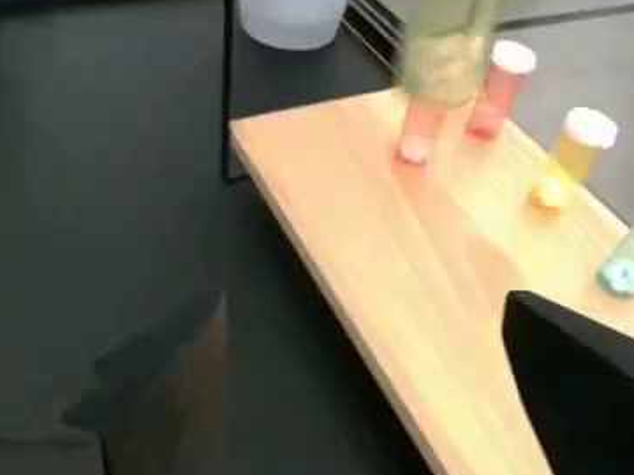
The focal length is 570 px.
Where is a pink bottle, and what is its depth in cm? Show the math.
Location: (511, 55)
Opposite edges: (475, 134), (520, 44)
Size in the image = sqrt((520 - 475)**2 + (134 - 44)**2) = 101 px
True size ~ 6.4 cm
Depth = focal length * true size / size in the image = 570 * 6.4 / 101 = 36.1 cm
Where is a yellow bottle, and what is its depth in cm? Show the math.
Location: (590, 131)
Opposite edges: (554, 209), (598, 111)
Size in the image = sqrt((598 - 554)**2 + (209 - 111)**2) = 107 px
True size ~ 6.4 cm
Depth = focal length * true size / size in the image = 570 * 6.4 / 107 = 34.1 cm
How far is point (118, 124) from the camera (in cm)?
42.4
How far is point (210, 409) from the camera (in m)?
0.094
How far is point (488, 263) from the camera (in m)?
0.318
